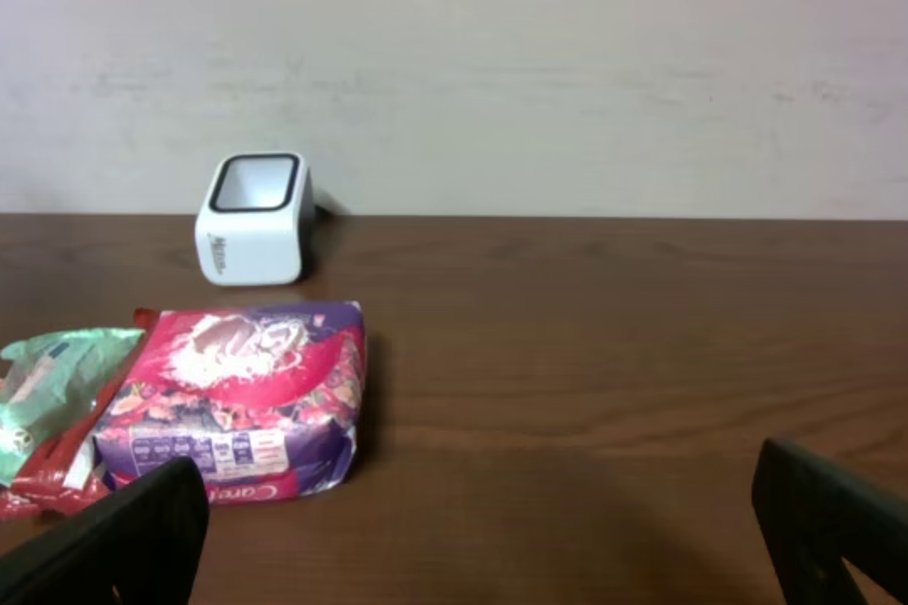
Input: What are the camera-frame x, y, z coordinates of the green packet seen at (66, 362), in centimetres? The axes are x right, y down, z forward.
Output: (-24.5, 3.8, 32.9)
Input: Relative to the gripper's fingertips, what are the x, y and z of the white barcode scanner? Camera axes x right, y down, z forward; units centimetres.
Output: (-17.8, -10.9, 37.0)
